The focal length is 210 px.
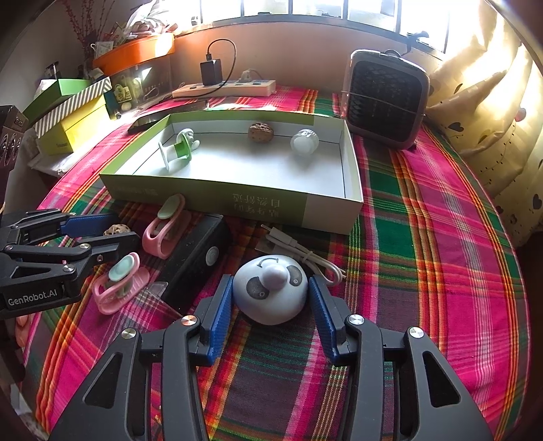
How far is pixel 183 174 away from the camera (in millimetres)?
201

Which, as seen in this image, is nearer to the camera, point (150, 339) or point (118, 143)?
point (150, 339)

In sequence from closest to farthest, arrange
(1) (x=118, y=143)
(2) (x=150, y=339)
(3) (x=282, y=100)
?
(2) (x=150, y=339) → (1) (x=118, y=143) → (3) (x=282, y=100)

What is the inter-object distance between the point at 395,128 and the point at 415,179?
0.243 feet

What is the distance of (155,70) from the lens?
0.426 meters

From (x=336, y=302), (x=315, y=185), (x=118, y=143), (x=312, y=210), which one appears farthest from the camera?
(x=118, y=143)

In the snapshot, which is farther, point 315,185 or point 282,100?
point 282,100

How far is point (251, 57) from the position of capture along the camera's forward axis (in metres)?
0.438

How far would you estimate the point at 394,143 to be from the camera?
0.231 metres

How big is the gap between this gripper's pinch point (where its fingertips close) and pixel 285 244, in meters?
0.028

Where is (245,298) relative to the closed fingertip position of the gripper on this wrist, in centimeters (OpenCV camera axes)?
(-1.4, 0.0, -2.4)

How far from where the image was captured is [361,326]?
72 mm

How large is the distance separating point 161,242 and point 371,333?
13.9 centimetres

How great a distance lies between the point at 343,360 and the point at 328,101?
1.499 ft

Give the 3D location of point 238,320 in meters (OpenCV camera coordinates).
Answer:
(-0.019, 0.055, 0.114)

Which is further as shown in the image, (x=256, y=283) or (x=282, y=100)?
(x=282, y=100)

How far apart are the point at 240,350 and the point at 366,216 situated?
14.0 centimetres

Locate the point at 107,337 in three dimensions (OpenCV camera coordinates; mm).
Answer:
(-114, 76, 97)

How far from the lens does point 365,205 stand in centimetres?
17.3

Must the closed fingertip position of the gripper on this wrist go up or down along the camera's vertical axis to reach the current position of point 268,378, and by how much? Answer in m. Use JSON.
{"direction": "down", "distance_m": 0.046}

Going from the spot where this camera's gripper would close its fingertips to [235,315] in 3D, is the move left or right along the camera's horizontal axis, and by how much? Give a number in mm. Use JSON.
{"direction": "left", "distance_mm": 22}

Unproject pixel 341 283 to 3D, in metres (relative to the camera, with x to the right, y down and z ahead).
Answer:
(0.047, 0.036, 0.129)

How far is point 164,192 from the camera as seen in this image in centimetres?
15.3

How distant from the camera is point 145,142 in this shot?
212mm

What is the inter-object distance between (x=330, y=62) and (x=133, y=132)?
0.483 meters

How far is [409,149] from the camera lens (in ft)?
0.835

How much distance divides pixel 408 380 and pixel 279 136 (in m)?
0.261
